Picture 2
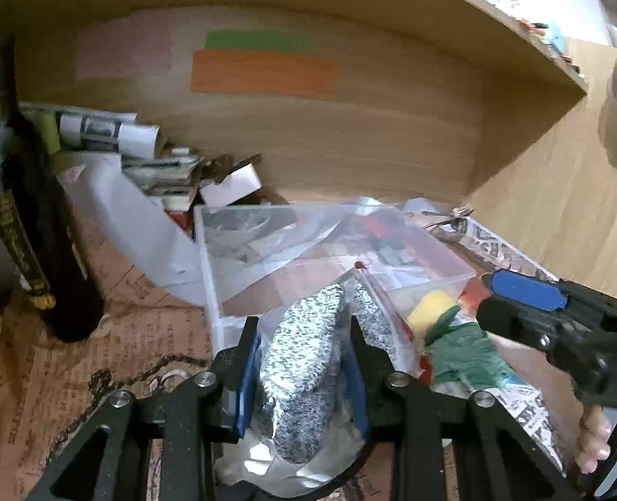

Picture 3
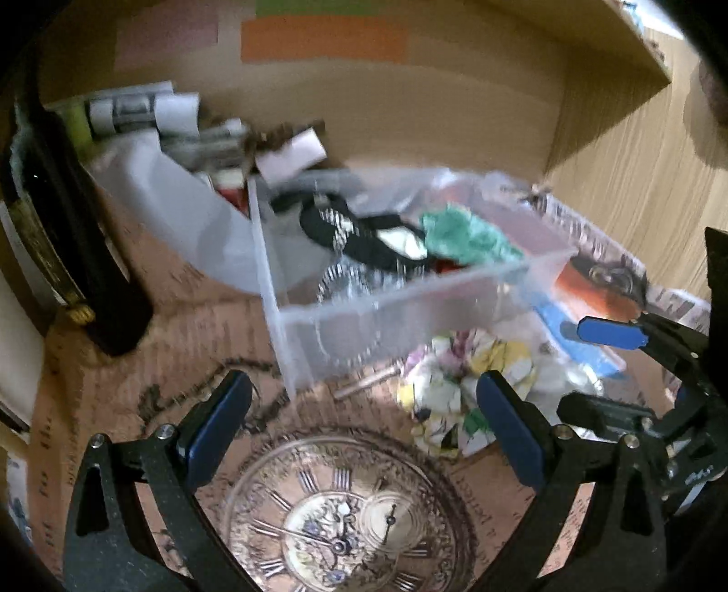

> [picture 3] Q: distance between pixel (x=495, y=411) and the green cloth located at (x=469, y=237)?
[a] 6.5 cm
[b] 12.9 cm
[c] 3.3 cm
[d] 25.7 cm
b
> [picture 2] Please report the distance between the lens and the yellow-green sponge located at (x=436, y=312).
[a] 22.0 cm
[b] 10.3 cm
a
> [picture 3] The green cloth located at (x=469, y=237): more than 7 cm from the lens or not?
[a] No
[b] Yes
b
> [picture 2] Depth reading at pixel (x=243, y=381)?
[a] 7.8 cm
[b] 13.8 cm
a
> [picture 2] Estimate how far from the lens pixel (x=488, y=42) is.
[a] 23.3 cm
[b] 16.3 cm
a
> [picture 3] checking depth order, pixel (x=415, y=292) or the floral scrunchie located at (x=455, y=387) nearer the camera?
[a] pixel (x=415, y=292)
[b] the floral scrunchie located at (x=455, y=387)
a
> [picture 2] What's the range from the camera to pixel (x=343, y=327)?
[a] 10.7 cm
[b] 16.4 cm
a
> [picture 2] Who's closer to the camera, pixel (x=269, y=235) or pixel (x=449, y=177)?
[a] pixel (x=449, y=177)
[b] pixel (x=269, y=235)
b
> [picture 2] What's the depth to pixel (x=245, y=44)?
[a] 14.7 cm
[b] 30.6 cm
b
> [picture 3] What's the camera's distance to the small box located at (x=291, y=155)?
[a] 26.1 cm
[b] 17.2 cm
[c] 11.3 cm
a
